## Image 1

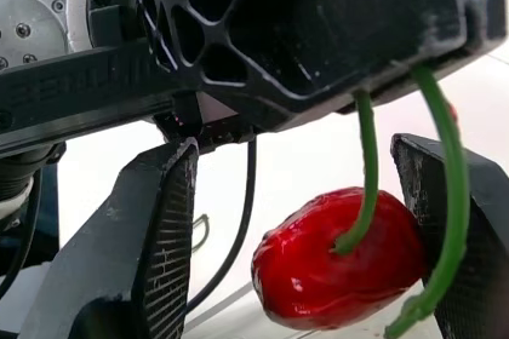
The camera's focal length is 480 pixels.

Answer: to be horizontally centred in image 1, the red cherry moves left.
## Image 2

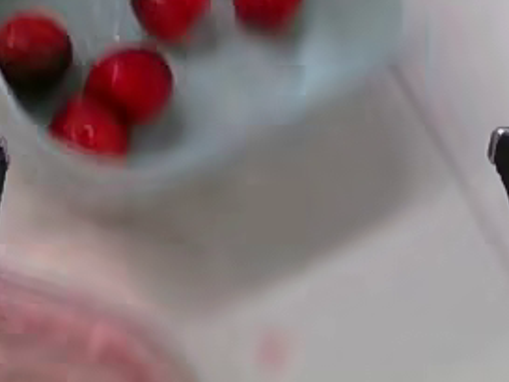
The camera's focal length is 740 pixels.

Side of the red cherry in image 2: left.
